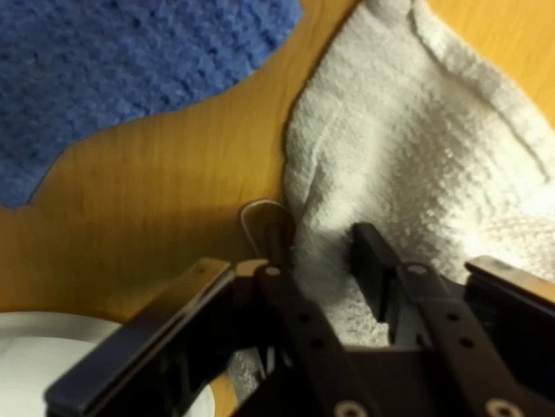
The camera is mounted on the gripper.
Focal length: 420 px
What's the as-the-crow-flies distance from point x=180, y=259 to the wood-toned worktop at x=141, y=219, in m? 0.025 m
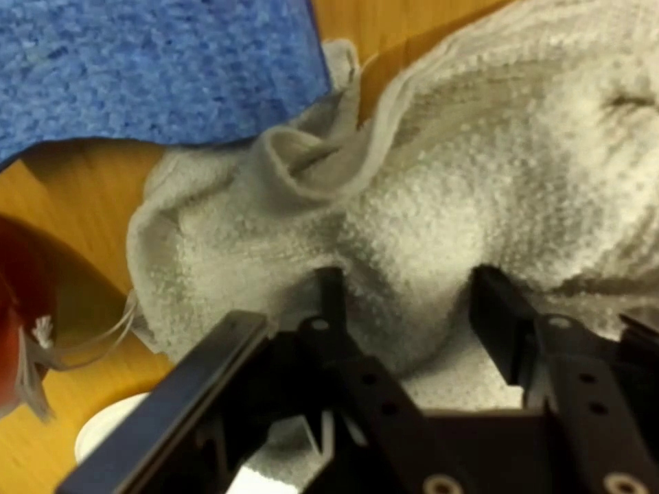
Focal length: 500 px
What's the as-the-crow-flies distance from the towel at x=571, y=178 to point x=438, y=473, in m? 0.087 m
